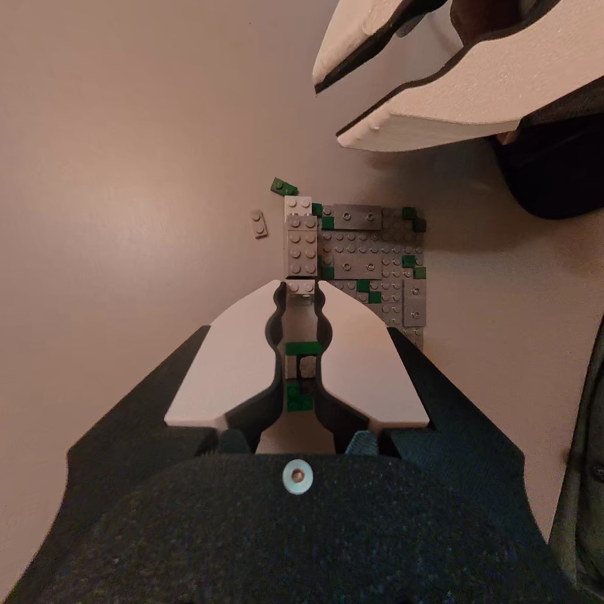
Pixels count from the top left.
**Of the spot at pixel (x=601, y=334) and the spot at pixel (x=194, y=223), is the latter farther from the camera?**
No

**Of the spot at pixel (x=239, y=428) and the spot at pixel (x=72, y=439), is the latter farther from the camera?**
Yes

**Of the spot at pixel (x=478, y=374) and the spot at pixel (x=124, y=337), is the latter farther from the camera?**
No

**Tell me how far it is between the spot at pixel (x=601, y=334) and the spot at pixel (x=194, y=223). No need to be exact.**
About 31 cm

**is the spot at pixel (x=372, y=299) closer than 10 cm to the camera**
No

